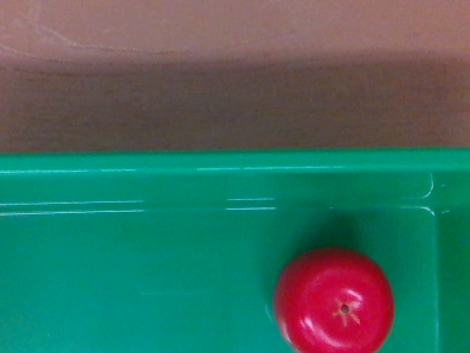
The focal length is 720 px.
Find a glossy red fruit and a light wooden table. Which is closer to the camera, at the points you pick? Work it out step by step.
Glossy red fruit: pixel (333, 307), depth ≈ 43.7 cm
Light wooden table: pixel (187, 14), depth ≈ 50.4 cm
Depths: 43.7 < 50.4
Answer: glossy red fruit
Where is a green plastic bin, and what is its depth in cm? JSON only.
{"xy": [163, 162], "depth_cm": 37.6}
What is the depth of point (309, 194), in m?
0.48
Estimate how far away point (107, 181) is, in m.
0.40
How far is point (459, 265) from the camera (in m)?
0.48
